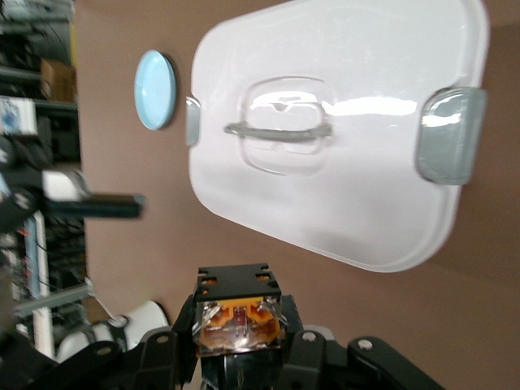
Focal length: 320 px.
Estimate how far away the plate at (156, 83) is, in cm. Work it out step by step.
Real span ≈ 18.7 cm
Edge pixels: (155, 50), (155, 129)
Apparent span = 129 − 50 = 79 px
Depth = focal length × real span ÷ apparent span = 320 × 18.7 ÷ 79 = 75.7 cm
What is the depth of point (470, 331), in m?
0.355
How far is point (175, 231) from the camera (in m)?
0.801
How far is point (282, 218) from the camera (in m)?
0.338
